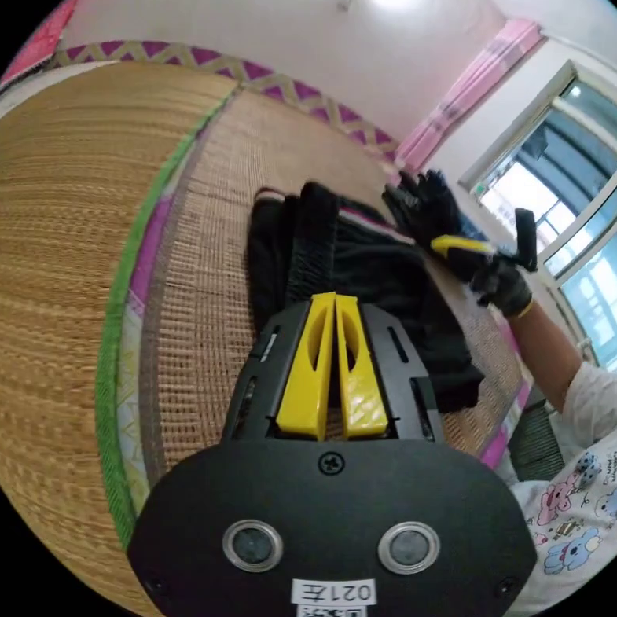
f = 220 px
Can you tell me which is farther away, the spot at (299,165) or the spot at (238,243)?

the spot at (299,165)

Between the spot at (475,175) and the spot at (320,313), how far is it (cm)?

about 188.1 cm

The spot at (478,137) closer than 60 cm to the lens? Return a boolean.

false

